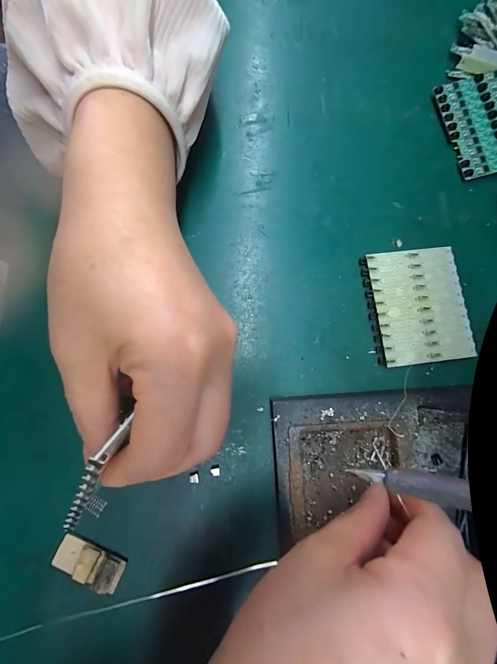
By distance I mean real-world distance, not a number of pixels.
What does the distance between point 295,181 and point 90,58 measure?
141mm

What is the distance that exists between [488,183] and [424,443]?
0.204 m

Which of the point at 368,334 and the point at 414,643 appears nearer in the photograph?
the point at 414,643

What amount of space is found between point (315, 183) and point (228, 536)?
9.80 inches

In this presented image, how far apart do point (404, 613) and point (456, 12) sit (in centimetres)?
41.3

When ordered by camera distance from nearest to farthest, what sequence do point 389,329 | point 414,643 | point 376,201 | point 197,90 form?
point 414,643 < point 197,90 < point 389,329 < point 376,201

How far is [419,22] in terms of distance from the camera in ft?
0.854

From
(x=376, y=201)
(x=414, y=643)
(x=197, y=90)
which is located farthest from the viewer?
(x=376, y=201)

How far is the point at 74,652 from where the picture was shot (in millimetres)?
165

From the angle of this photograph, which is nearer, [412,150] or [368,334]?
[368,334]

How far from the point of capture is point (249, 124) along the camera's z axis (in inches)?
8.90

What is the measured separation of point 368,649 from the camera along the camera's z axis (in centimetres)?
9.0

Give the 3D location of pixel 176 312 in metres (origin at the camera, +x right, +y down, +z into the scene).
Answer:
(-0.025, -0.007, 0.103)

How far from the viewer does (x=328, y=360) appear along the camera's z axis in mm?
202

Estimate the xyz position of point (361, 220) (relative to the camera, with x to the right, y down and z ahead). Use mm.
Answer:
(85, -84, 220)

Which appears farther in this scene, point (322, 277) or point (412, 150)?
point (412, 150)

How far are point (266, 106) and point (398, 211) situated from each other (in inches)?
5.14

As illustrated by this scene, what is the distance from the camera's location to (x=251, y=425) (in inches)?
7.58

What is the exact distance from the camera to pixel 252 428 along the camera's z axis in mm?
192

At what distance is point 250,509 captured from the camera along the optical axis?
0.184m

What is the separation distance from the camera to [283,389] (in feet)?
0.646

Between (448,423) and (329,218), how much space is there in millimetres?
161

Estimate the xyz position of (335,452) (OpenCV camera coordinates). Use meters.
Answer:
(0.056, 0.078, 0.190)
